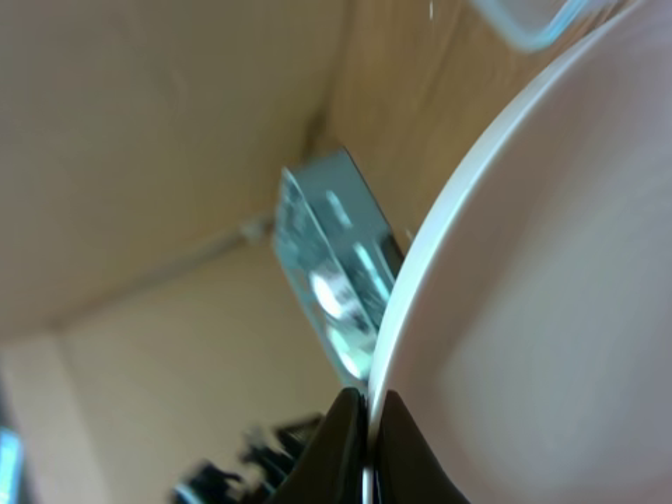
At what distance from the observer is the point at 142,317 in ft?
3.714

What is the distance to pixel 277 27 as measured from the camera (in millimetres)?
533

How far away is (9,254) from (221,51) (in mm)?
436

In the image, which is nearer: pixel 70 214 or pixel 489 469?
pixel 489 469

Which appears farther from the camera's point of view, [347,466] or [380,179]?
[380,179]

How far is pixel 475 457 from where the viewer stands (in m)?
0.114

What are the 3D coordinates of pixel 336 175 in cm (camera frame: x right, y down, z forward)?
(0.2, -12.4, 74.1)

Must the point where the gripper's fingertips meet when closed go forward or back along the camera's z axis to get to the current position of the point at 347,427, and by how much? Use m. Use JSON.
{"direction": "back", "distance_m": 0.019}

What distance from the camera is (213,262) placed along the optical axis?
1200mm

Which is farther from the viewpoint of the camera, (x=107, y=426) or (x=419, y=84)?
(x=107, y=426)

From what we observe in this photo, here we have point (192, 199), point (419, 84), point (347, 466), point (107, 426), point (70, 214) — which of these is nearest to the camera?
point (347, 466)

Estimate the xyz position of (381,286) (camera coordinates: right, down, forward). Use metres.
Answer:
(0.072, 0.053, 0.705)

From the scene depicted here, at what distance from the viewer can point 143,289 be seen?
1.148m

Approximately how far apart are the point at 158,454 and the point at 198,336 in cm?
27.6

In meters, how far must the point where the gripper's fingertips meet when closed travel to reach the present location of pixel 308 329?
1.122

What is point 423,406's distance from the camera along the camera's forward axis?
0.104 meters

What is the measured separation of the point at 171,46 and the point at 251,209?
52.3 centimetres

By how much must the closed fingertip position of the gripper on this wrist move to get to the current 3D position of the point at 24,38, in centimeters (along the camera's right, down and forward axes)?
(-26.8, -21.4, 30.2)

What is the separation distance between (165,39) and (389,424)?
49.8cm

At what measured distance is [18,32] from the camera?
0.389m

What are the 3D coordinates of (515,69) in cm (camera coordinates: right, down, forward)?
(14.9, -15.1, 36.4)

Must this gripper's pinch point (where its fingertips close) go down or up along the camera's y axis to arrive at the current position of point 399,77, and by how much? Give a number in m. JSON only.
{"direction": "up", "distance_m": 0.239}

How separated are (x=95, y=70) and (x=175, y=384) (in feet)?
2.717

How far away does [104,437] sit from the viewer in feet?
3.472

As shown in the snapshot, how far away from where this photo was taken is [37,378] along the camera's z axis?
3.481ft

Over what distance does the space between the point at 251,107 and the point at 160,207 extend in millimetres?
252

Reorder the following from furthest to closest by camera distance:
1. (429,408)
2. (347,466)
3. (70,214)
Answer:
(70,214)
(429,408)
(347,466)
